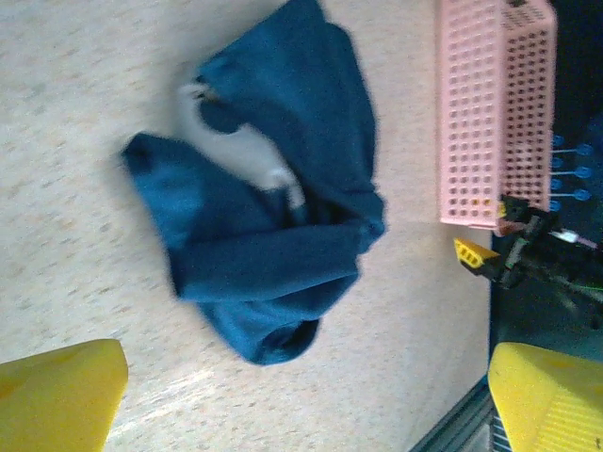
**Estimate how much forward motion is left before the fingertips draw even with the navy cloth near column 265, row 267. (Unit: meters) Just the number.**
0.120

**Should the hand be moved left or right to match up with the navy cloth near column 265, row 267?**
left

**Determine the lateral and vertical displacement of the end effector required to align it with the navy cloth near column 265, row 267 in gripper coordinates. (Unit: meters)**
left 0.026, down 0.052

